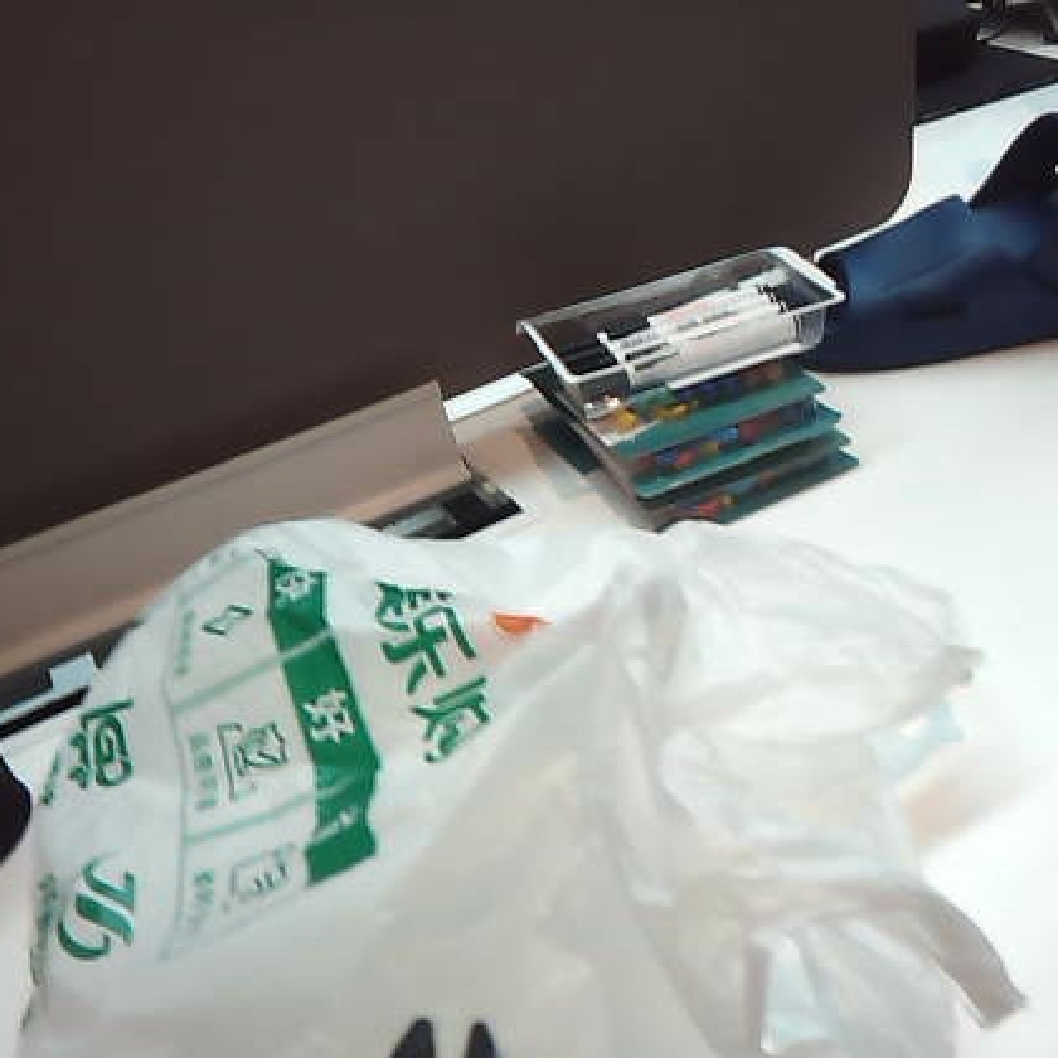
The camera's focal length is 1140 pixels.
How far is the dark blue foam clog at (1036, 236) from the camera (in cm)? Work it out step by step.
Physical size ≈ 12.9 cm
Edge pixels: (1017, 140), (1056, 333)
Apparent size = √((1056 - 1017)² + (333 - 140)²) = 197 px
Depth = focal length × physical size / apparent size = 1140 × 12.9 / 197 = 74.6 cm
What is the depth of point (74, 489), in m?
0.68
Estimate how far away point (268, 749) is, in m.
0.36
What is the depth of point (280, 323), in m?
0.69
